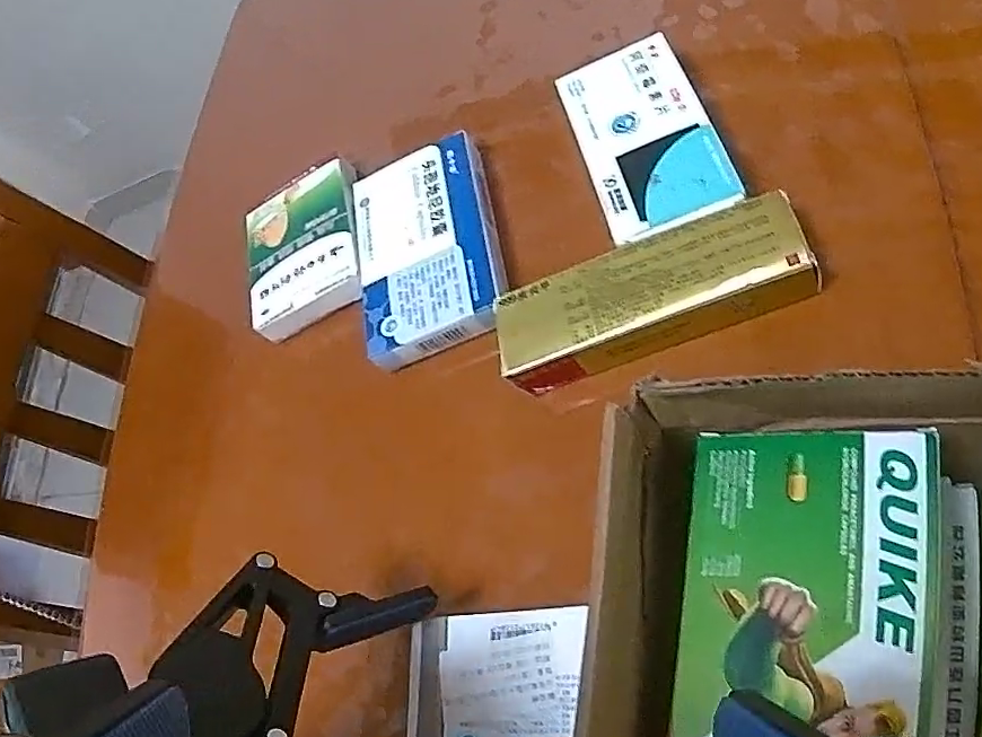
Horizontal centring check: should the gold box at (710, 272) move left or right, with the camera held still?
left
Please state how far the blue-and-white box at (428, 252) has to travel left/right, up/down and forward/back, in directions relative to the camera, to get to the gold box at (710, 272). Answer in cm.
right: 11.3 centimetres, then down: 2.9 centimetres, then back: 7.7 centimetres
In terms of width, is the gold box at (710, 272) larger than 7 centimetres?
no
